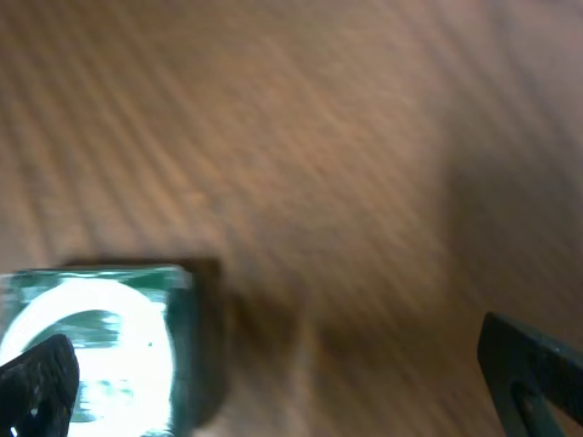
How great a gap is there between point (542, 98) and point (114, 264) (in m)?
0.209

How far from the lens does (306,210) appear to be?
17.1 centimetres

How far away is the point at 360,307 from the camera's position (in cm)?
16.3

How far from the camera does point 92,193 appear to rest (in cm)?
16.3

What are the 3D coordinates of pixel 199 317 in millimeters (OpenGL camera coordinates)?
(-37, -40, -156)

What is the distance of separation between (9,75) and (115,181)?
7.4 cm

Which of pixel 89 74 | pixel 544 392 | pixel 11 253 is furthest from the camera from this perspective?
pixel 89 74

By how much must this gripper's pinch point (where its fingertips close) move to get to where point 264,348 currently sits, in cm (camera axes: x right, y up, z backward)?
(-0.5, -1.7, -6.1)

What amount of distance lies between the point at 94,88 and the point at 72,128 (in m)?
0.021

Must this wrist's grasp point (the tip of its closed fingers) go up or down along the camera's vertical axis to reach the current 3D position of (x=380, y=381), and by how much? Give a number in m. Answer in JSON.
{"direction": "down", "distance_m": 0.030}

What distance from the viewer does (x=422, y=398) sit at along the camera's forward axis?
0.158 m

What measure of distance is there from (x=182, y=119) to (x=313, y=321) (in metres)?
0.105

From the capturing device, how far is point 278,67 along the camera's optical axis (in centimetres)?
18.5

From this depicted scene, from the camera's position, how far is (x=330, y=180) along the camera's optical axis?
17.5cm

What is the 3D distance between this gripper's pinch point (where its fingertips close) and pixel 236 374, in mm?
66

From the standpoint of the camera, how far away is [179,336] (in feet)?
0.438

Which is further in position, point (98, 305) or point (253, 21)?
point (253, 21)

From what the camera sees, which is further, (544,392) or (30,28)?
(30,28)

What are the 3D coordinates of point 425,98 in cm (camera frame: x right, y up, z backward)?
(6.3, 5.6, -18.8)

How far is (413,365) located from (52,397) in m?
0.129

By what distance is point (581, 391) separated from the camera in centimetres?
6.8

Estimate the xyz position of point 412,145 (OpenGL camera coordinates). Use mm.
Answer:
(54, 33, -182)

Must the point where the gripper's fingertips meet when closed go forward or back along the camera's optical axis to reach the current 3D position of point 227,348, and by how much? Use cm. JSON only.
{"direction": "forward", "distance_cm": 6.0}

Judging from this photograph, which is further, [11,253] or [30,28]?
[30,28]

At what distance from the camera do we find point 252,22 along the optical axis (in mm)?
189

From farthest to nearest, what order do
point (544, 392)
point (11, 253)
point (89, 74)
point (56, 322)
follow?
point (89, 74)
point (11, 253)
point (56, 322)
point (544, 392)

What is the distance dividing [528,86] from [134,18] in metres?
0.192
